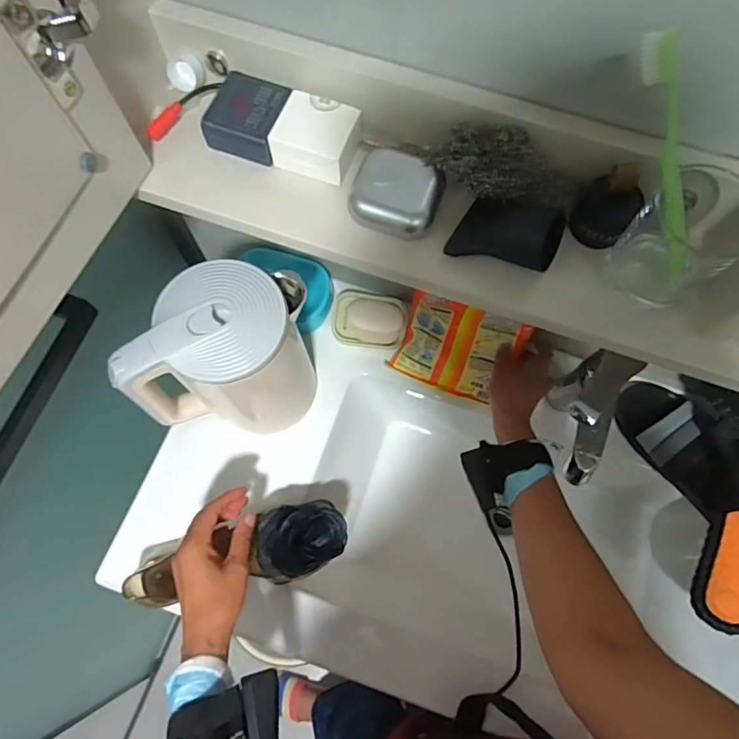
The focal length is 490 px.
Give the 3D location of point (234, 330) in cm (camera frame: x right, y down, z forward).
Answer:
(-12.9, -3.7, 47.4)

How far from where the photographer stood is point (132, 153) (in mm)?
396

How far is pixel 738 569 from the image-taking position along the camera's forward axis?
0.60m

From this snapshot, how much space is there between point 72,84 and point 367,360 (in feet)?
1.55

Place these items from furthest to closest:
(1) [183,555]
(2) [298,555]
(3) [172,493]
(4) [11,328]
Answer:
(3) [172,493] → (2) [298,555] → (1) [183,555] → (4) [11,328]

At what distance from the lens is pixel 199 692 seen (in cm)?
41.4

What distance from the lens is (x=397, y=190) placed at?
1.269ft

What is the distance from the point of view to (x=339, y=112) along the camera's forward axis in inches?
16.01

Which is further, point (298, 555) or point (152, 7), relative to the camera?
point (298, 555)

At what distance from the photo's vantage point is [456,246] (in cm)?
39.1

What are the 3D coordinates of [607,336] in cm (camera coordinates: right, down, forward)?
(18.6, -2.6, 38.2)

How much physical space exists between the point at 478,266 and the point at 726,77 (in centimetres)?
20.9

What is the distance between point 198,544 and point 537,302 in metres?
0.39

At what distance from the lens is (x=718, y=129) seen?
0.36 meters

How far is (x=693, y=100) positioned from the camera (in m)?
0.37

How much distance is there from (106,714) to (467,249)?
1.65 meters

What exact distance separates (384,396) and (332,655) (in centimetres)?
35.8

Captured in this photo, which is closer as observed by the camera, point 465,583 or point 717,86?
point 717,86

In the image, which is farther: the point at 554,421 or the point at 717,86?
the point at 554,421

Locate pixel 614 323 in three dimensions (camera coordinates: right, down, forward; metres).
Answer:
(0.193, -0.036, 0.383)

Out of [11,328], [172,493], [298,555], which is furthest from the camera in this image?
[172,493]

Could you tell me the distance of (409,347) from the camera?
0.68 meters

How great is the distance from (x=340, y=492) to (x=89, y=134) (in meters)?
0.54
